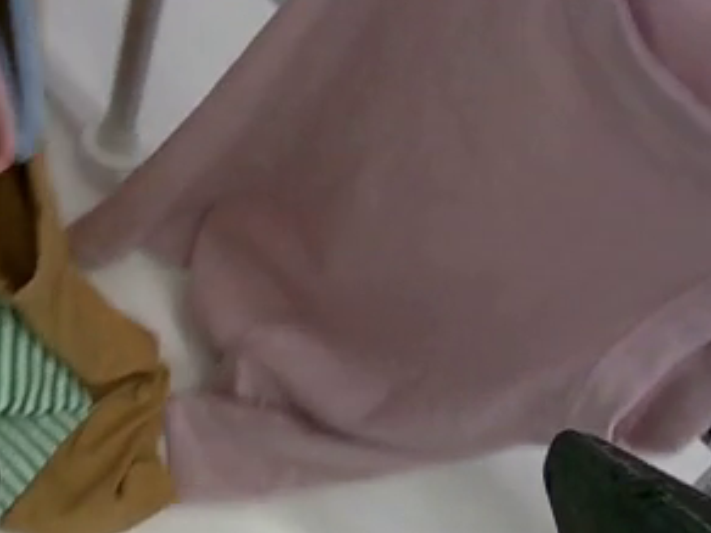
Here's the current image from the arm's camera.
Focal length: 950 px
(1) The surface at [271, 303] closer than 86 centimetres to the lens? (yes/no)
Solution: Yes.
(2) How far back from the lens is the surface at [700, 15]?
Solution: 0.370 metres or so.
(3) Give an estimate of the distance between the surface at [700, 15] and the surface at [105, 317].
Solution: roughly 0.408 metres
